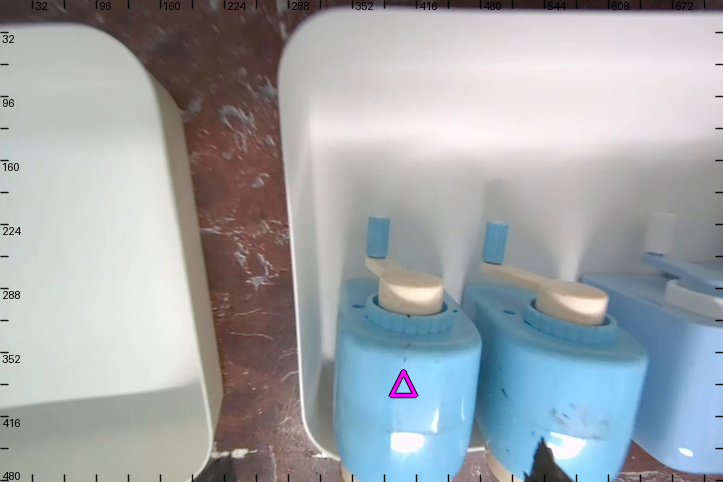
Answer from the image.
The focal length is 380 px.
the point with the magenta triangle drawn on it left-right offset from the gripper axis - 0.008 metres right
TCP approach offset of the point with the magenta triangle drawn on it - 0.033 metres
